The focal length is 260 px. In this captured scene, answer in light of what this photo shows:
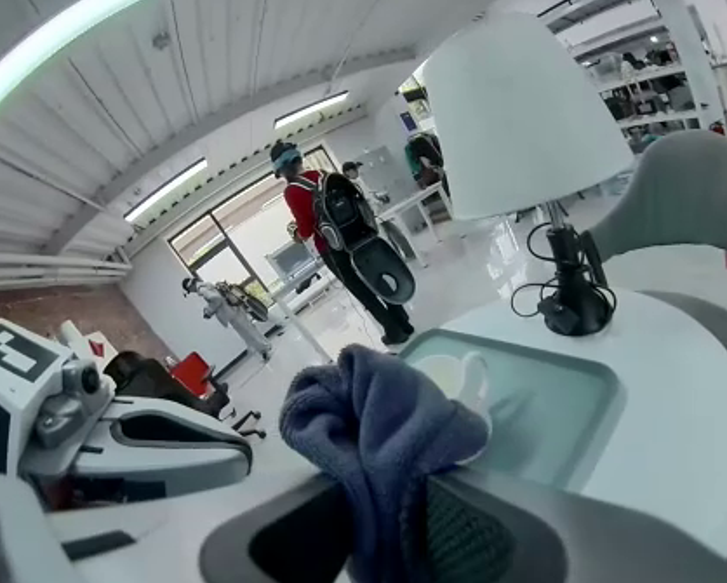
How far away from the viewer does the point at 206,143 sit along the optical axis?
9.748 feet

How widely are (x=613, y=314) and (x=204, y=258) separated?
5.283 metres

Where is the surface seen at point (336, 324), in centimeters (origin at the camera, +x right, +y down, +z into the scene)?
(-32.4, 39.0, 311.8)

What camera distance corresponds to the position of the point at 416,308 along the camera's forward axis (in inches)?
89.00

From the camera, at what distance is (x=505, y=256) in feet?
7.062

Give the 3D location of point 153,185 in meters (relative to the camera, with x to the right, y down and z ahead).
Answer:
(-2.774, -1.489, 2.980)

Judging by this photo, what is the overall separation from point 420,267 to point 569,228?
287.4 cm

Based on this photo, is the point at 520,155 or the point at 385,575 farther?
the point at 520,155

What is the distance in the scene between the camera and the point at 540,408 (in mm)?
228

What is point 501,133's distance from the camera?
0.200 m

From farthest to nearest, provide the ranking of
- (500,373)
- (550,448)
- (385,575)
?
(500,373)
(550,448)
(385,575)

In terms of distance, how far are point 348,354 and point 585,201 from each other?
10.320 feet

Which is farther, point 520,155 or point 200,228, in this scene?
point 200,228

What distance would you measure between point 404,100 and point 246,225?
3583 mm

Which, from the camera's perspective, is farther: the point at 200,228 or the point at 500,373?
the point at 200,228

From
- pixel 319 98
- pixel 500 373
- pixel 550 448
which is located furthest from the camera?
pixel 319 98

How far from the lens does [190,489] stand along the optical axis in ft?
0.355

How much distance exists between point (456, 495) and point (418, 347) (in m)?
0.417

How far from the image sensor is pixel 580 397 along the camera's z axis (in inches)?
8.21

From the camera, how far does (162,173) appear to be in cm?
288.6

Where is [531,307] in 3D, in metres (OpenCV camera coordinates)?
(0.275, 0.019, 0.386)

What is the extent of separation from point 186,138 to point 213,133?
1.085ft

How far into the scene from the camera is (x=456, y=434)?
0.089 m
